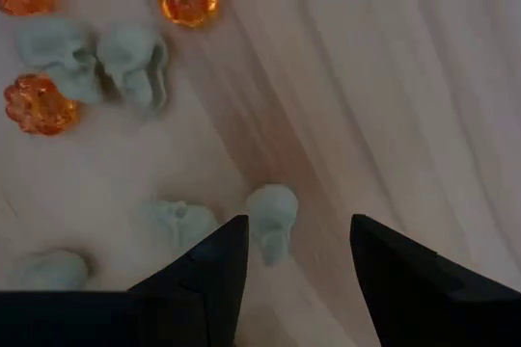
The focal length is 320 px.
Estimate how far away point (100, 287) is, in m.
0.15
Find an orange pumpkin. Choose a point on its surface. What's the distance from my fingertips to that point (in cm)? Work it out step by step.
Where the fingertips would meet: at (299, 229), depth ≈ 10.9 cm
Orange pumpkin: at (39, 104), depth ≈ 12.1 cm
Ahead = object depth - fingertip depth = 12.1 - 10.9 = 1.2 cm
Right of the fingertips ≈ -9.9 cm
Down from the fingertips ≈ -4.6 cm
Total distance = √(ahead² + right² + down²) = √(1.2² + (-9.9)² + (-4.6)²) = 11.0 cm
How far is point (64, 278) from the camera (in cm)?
14.4
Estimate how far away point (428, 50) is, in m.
0.12
